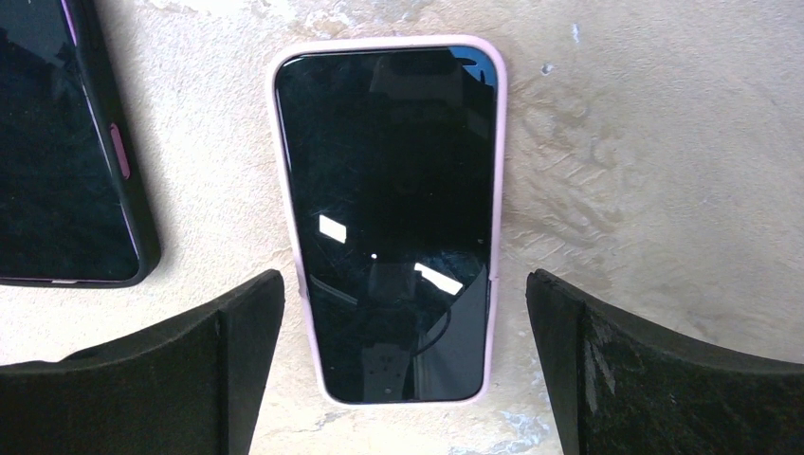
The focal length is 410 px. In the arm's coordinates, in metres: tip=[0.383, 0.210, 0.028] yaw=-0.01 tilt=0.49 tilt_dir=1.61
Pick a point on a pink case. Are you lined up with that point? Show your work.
Pink case: at (393, 213)
Where the gripper would land: (405, 269)
Gap right in the image ≈ -0.003 m
Gap up in the image ≈ 0.022 m
Image right, in the arm's axes = (cos(yaw), sin(yaw)) = (cos(-0.01), sin(-0.01)) = (1.000, -0.010)
Image up, in the arm's axes = (-sin(yaw), cos(yaw)) = (0.010, 1.000)
Move = gap right * image right + gap up * image up = -0.003 * (1.000, -0.010) + 0.022 * (0.010, 1.000) = (-0.003, 0.022) m
New position = tip + move = (0.383, 0.210) + (-0.003, 0.022) = (0.380, 0.232) m
Length of the move = sqrt((-0.003)^2 + 0.022^2) = 0.022 m
Lined up (within 0.02 m)? 0.022 >= 0.02, so no
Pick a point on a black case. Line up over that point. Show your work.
Black case: at (66, 142)
Where the gripper would land: (405, 269)
Gap right in the image ≈ -0.110 m
Gap up in the image ≈ 0.047 m
Image right, in the arm's axes = (cos(yaw), sin(yaw)) = (cos(-0.01), sin(-0.01)) = (1.000, -0.010)
Image up, in the arm's axes = (-sin(yaw), cos(yaw)) = (0.010, 1.000)
Move = gap right * image right + gap up * image up = -0.110 * (1.000, -0.010) + 0.047 * (0.010, 1.000) = (-0.110, 0.048) m
New position = tip + move = (0.383, 0.210) + (-0.110, 0.048) = (0.273, 0.258) m
Length of the move = sqrt((-0.110)^2 + 0.048^2) = 0.120 m
Lined up to begin with (within 0.02 m)? 0.120 >= 0.02, so no
